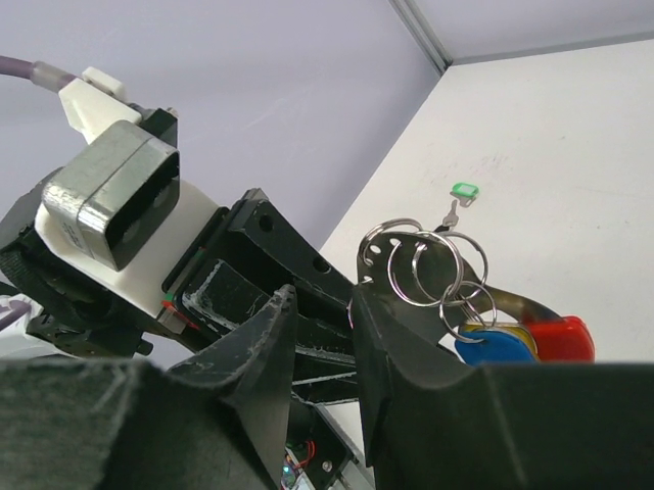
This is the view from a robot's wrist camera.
Operator: Which one is more in the foreground, pixel (427, 160) or pixel (219, 215)?
Robot: pixel (219, 215)
Operator: From the camera's point of view, is pixel (170, 107) more than 45 in away? (Y/N)
Robot: N
Operator: Let me check the distance from pixel (292, 20) to pixel (219, 215). In inches, please.
Robot: 26.6 in
